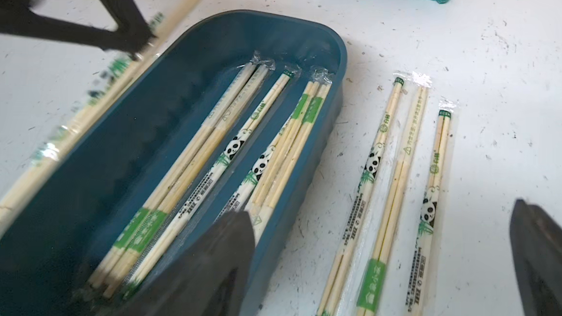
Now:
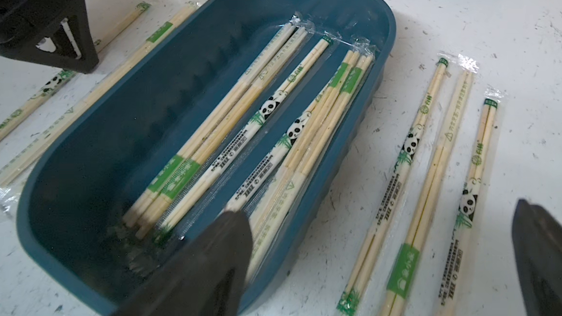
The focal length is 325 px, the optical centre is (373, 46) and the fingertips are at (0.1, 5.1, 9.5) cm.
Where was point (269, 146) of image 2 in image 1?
[236, 185]
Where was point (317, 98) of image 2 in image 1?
[281, 131]
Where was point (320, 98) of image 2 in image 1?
[283, 131]
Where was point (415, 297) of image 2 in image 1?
[384, 309]
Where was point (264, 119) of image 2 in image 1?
[229, 160]
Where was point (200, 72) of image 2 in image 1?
[162, 122]
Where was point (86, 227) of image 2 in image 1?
[50, 295]
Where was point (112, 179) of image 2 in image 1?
[76, 241]
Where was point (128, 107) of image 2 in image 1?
[88, 167]
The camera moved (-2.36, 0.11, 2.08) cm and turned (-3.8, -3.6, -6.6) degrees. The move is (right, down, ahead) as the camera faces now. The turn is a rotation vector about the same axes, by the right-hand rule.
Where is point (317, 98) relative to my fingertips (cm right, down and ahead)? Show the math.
In image 1: (281, 131)
Lens distortion: small
With the camera's turn undone = (281, 131) rotated by (3.8, 3.6, 6.6) degrees = (296, 98)
Disparity in x = 296 - 317 = -21 px
Pixels from centre = 296 - 373 = -77 px
Depth = (focal length · move right - pixels from centre · move ahead) / disparity = (325 · (-2.36) - (-77) · 2.08) / (-21) = (-767 - (-160.16)) / (-21) = -606.84 / (-21) = 28.9 cm
Right of the camera ≈ -5.0 cm
Down from the camera ≈ 4.3 cm
From the fingertips = (right, down, depth) - fingertips = (-5.0, 4.3, 28.9) - (0.1, 5.1, 9.5) = (-5.1, -0.8, 19.4) cm
Between the fingers? no
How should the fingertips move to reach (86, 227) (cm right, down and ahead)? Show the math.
In image 1: (50, 295)
Lens distortion: small, but non-square pixels can throw off triangulation
Depth ≈ 21.4 cm
Right of the camera ≈ -19.0 cm
Down from the camera ≈ 11.2 cm
From the fingertips = (right, down, depth) - fingertips = (-19.0, 11.2, 21.4) - (0.1, 5.1, 9.5) = (-19.1, 6.1, 11.9) cm
Between the fingers? no
